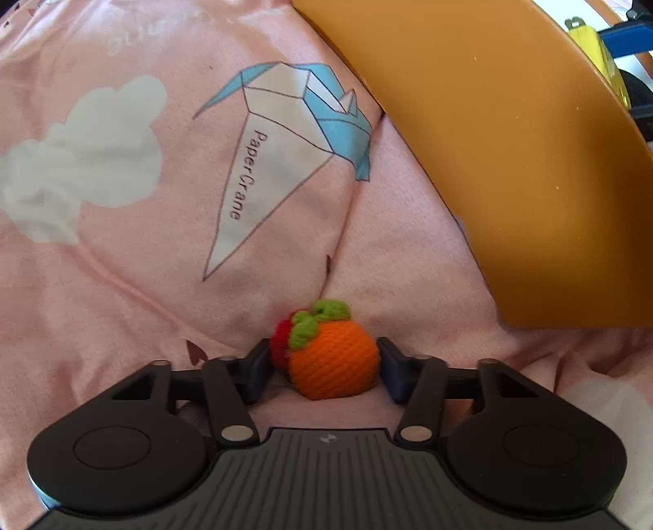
I need the actual distance from the point at <445, 24> to the crocheted orange at <333, 363>, not the on-screen one. Answer in a sentence.
Answer: The distance separating the point at <445, 24> and the crocheted orange at <333, 363> is roughly 148 millimetres.
Please report the distance between the lens and the orange box at <510, 143>. Answer in a sentence.
Answer: Seen from the camera, the orange box at <510, 143> lies at a depth of 100 millimetres.
Estimate the camera's range to the crocheted orange at <333, 363>. Answer in a sentence.
Answer: The range from the camera to the crocheted orange at <333, 363> is 121 millimetres.
how far away is the point at <98, 458> from the camera in this shot
Answer in a sentence.
Answer: In camera coordinates, the point at <98, 458> has a depth of 40 millimetres.
